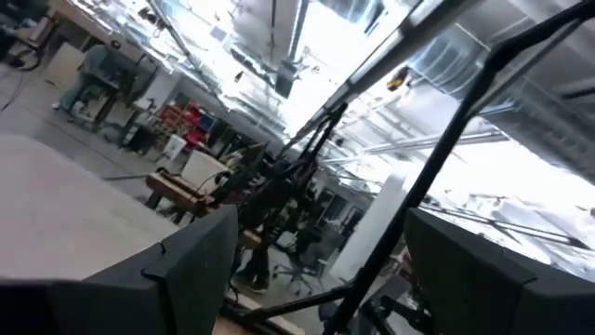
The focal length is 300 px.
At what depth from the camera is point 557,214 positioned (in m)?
3.744

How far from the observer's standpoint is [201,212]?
5.981 ft

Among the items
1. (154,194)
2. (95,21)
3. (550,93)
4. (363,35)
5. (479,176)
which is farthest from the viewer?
(95,21)

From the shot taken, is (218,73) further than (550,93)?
Yes

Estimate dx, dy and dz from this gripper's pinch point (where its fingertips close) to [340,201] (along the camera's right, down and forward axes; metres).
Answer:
(0.689, 0.506, 5.016)

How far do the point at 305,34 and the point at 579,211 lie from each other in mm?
3813

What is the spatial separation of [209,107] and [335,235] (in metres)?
3.049

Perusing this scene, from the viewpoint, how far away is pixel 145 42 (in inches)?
191.24

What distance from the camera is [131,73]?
16.168 feet

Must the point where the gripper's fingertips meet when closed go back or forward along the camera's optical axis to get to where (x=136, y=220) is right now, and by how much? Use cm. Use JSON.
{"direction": "forward", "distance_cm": 41.2}

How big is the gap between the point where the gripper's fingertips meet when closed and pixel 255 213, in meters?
0.708

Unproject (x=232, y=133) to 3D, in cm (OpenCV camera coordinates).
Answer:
(-113.7, -63.0, 514.7)

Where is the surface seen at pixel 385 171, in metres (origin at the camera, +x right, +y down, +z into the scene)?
(1.494, 0.020, 5.249)

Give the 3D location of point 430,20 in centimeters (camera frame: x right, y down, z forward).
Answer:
(79.0, -89.8, 179.6)

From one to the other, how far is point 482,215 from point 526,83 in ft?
9.648

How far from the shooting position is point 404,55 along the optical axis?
7.224 feet

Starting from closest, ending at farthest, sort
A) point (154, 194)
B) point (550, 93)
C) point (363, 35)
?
point (154, 194) < point (550, 93) < point (363, 35)

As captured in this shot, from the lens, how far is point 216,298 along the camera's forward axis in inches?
3.38

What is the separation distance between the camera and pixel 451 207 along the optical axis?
4808 millimetres

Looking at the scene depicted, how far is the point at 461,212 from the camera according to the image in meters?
4.723

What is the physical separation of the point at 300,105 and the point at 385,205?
85.70 inches

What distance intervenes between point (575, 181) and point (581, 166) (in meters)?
1.047

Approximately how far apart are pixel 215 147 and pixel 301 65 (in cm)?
201.9

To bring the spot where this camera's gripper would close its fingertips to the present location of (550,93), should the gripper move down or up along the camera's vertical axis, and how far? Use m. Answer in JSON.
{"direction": "up", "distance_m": 0.560}

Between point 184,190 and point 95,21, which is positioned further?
point 95,21

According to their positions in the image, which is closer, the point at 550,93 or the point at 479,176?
the point at 550,93

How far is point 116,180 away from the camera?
150.15 inches
